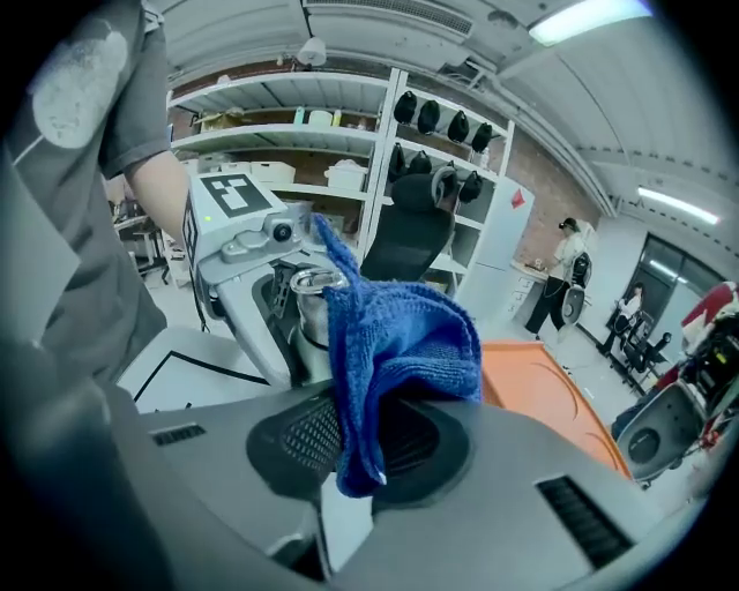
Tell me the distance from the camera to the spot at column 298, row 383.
That's 9.7 cm.
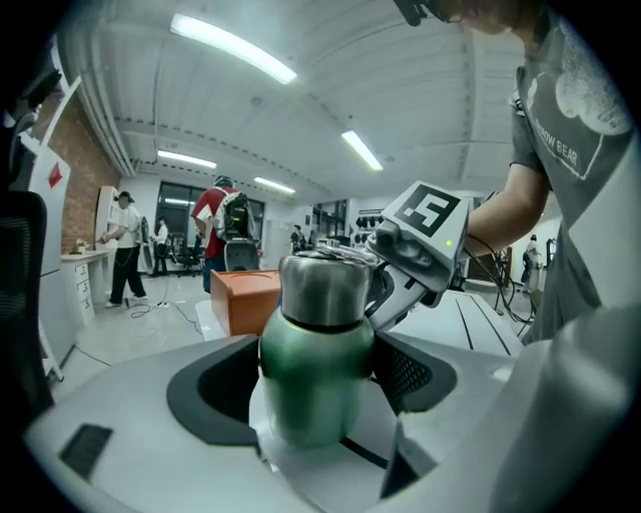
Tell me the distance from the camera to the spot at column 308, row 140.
That's 240.4 cm.
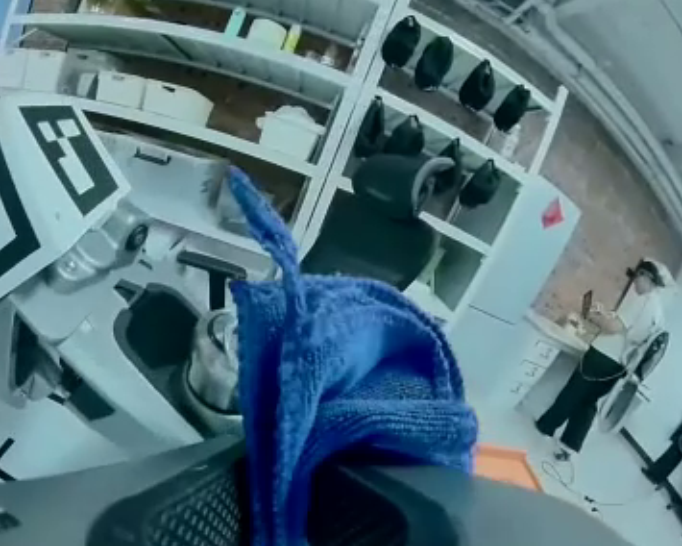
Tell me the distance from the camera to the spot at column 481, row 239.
That's 160.7 cm.
